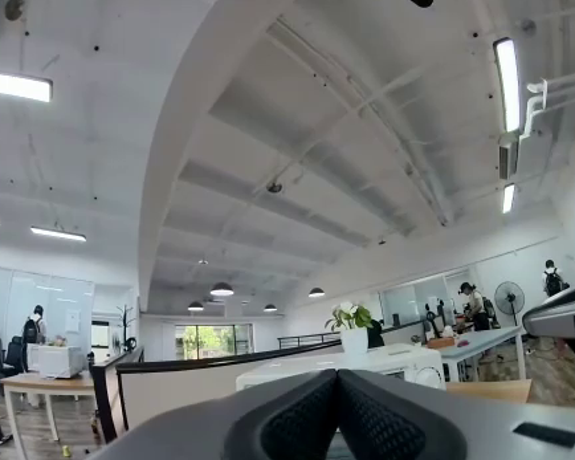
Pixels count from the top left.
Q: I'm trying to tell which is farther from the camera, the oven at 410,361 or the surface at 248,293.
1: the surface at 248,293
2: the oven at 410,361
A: 1
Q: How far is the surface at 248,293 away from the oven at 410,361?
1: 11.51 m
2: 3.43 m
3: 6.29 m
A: 3
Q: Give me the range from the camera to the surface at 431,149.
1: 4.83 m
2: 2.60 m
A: 2
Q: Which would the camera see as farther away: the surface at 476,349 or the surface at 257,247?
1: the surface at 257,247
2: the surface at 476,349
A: 1
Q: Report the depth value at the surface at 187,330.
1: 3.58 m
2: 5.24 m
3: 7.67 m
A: 2
